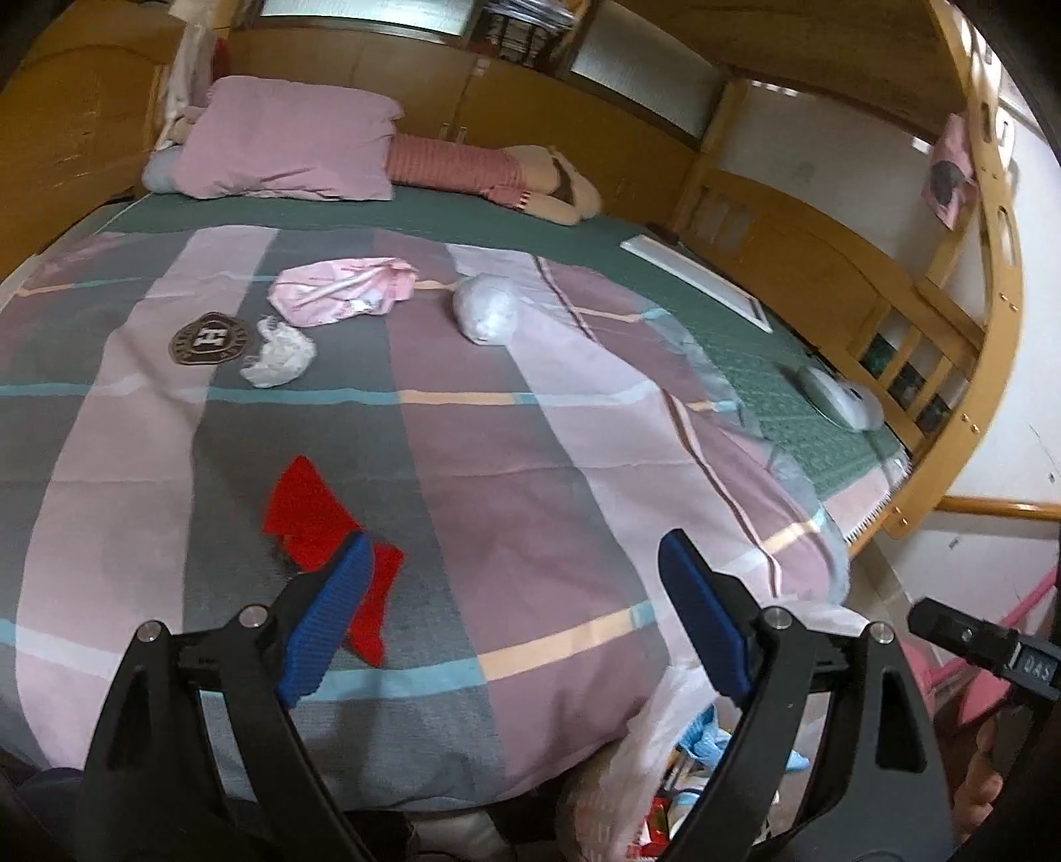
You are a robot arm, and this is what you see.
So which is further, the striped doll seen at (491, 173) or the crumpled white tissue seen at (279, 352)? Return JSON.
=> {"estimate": "striped doll"}
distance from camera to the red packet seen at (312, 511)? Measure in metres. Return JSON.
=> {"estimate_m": 0.168}
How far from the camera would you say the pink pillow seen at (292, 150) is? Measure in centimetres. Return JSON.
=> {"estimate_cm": 58.8}
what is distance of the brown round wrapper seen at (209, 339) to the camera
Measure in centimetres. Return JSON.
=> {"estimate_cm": 27.7}
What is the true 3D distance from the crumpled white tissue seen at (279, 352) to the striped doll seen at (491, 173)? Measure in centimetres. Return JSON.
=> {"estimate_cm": 93.0}
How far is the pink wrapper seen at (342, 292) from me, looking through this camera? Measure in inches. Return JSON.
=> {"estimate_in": 13.2}
